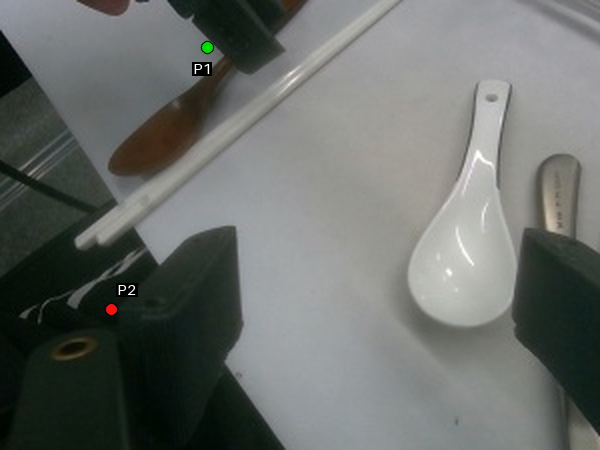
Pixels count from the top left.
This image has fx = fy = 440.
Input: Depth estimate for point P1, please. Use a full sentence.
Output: Measured from the camera, point P1 is 0.290 m away.
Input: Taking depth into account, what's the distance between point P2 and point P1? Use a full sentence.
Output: distance from point P2 to point P1 is roughly 0.180 m
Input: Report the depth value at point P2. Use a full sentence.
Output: The estimated depth of point P2 from the camera is 0.288 m.
